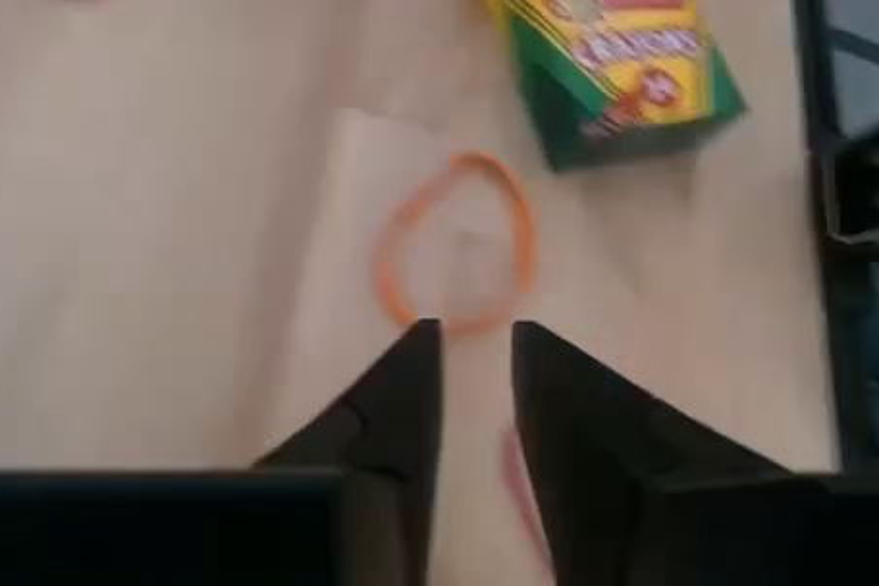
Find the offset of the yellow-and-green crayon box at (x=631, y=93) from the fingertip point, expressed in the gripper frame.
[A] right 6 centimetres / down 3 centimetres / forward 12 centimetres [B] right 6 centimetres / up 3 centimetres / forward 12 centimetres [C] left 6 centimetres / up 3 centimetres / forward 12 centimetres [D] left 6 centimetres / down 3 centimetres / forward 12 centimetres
B

